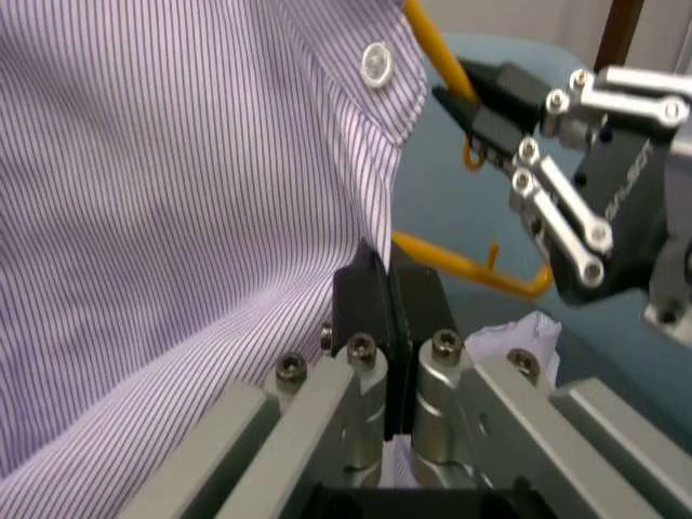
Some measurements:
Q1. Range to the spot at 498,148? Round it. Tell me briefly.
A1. From where the picture was taken, the spot at 498,148 is about 19 centimeters away.

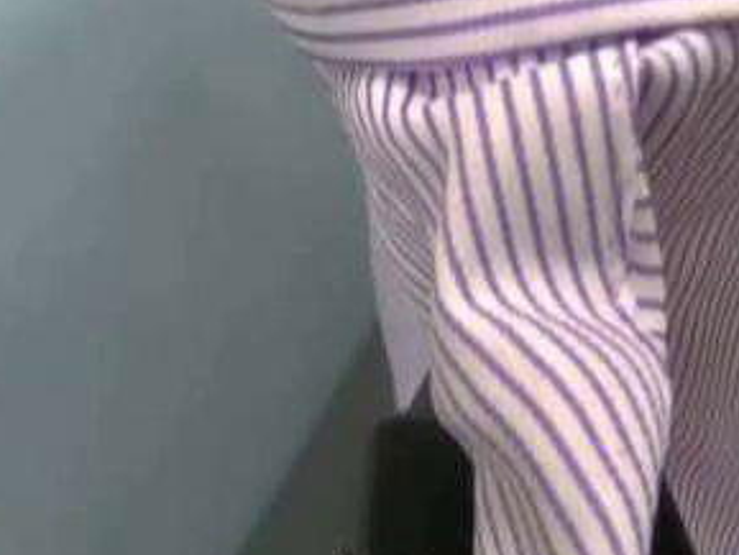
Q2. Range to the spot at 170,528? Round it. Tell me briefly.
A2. From where the picture was taken, the spot at 170,528 is about 58 centimeters away.

